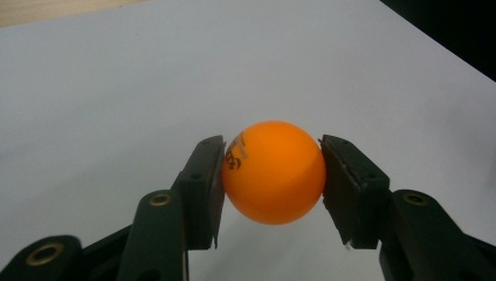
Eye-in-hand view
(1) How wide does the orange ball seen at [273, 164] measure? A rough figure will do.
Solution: About 3 cm.
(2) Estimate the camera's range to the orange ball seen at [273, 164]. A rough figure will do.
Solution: Approximately 7 cm.
